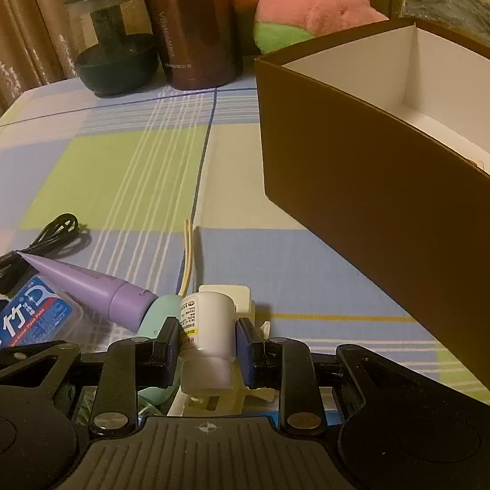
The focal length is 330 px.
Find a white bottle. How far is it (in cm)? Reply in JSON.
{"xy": [206, 352], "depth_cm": 12.4}
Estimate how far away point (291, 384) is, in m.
0.072
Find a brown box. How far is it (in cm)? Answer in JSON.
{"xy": [410, 145], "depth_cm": 11.9}
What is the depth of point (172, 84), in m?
0.410
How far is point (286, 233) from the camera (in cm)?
24.0
